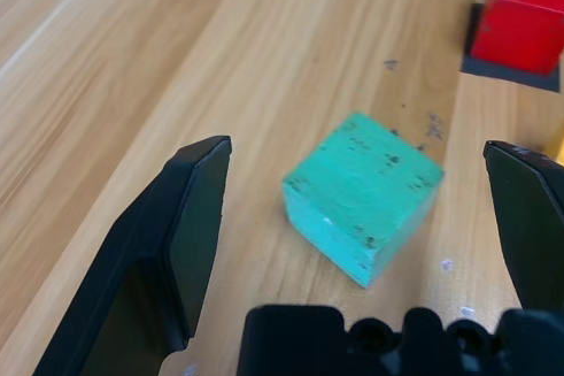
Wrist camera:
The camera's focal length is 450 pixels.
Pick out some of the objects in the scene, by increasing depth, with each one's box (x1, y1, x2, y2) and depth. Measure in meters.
- green cube: [283, 114, 443, 287]; 0.151 m
- black square: [461, 3, 561, 93]; 0.236 m

